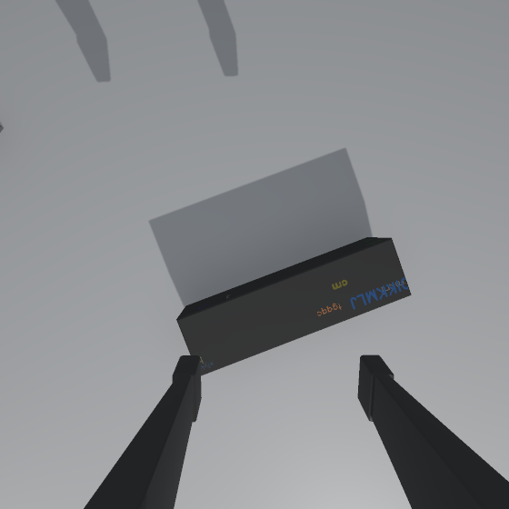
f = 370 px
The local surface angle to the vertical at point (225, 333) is 90 degrees.
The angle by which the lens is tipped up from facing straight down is 4 degrees.
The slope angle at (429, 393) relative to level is 0 degrees.
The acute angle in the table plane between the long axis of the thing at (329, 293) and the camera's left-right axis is 21 degrees.
